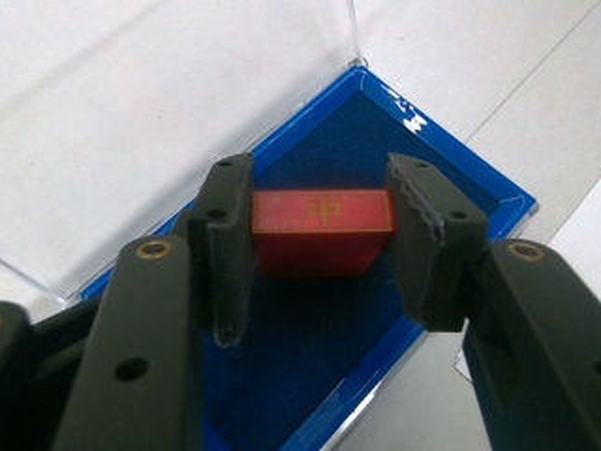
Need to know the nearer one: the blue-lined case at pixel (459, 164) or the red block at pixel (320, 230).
The red block is in front.
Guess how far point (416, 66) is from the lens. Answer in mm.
179 millimeters or so.
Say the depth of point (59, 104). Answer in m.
Depth: 0.168 meters.
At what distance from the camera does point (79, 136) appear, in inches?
Roughly 6.4 inches from the viewpoint.
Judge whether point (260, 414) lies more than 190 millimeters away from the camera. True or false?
false
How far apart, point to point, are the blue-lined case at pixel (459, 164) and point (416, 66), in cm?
Close to 5.8 centimeters.
